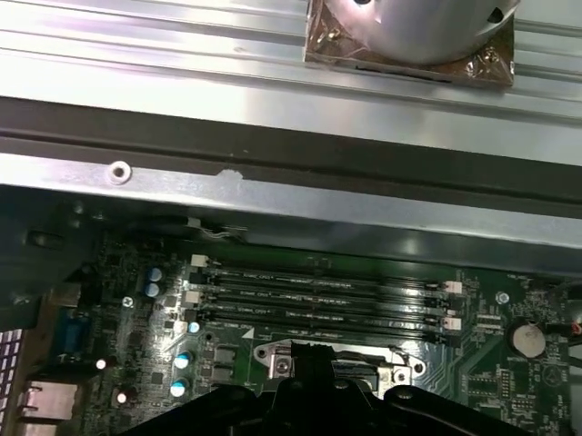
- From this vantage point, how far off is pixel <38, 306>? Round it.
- Around 18 centimetres
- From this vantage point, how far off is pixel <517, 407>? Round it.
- Around 22 centimetres
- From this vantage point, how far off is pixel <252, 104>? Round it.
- Around 27 centimetres
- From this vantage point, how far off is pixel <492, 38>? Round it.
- Around 27 centimetres
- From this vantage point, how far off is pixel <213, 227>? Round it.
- Around 19 centimetres
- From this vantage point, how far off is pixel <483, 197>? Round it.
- Around 8 centimetres
